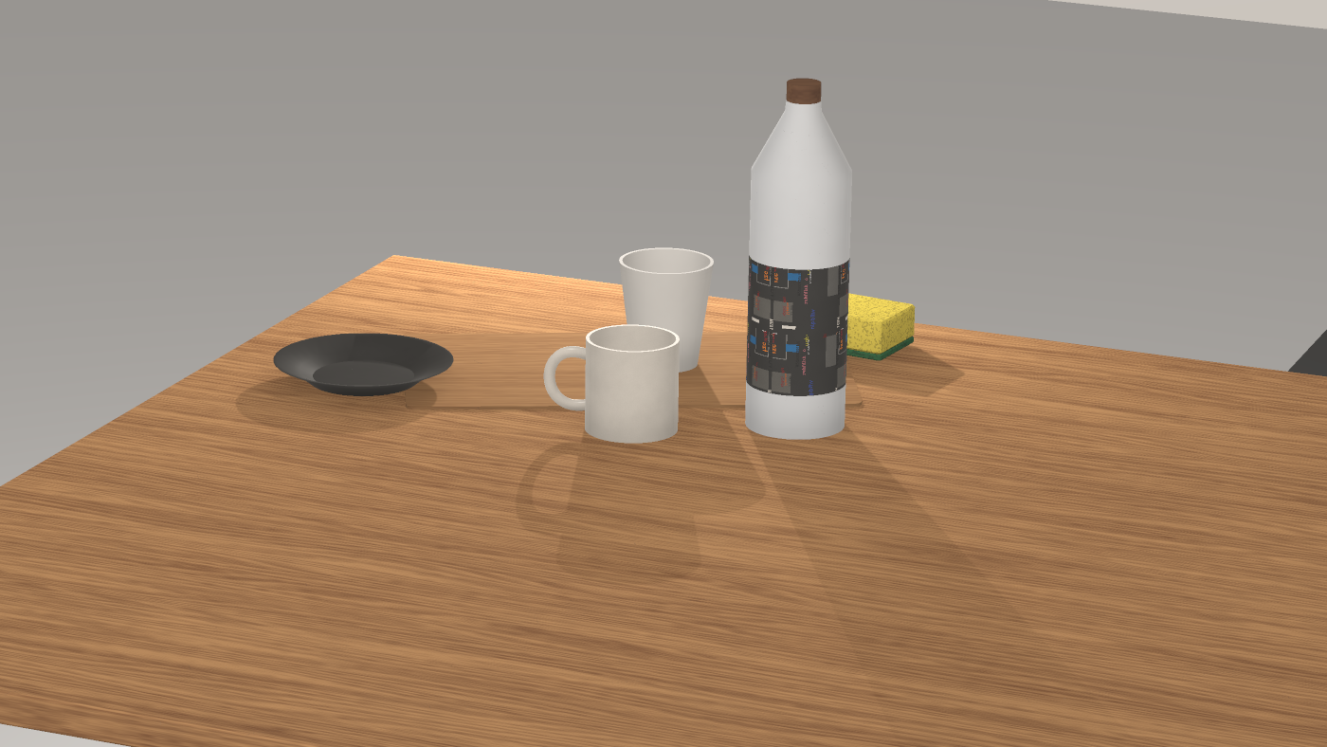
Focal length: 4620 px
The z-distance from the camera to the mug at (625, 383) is 402 centimetres.
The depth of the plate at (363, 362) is 422 centimetres.
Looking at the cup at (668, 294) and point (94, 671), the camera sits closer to point (94, 671).
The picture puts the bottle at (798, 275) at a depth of 401 centimetres.
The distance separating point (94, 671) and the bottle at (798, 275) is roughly 81 centimetres.
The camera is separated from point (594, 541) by 379 centimetres.
